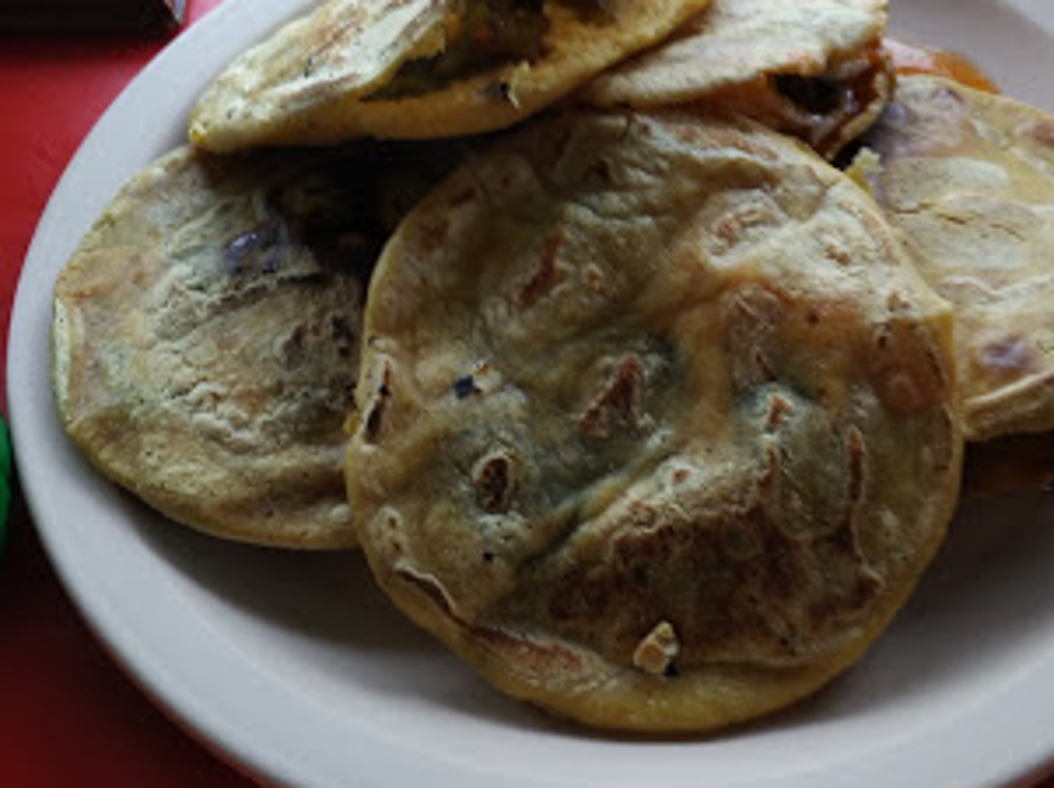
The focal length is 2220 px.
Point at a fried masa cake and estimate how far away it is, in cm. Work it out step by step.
Location: (649, 418)
Endpoints: (523, 131), (782, 705)
Size in pixels = sqrt((782 - 523)^2 + (705 - 131)^2) = 630 px
True size: about 12.0 cm
Distance from the camera = focal length * true size / size in pixels = 2220 * 12.0 / 630 = 42.3 cm
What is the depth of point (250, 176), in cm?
47.4
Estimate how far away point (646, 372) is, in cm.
42.9
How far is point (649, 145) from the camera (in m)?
0.437
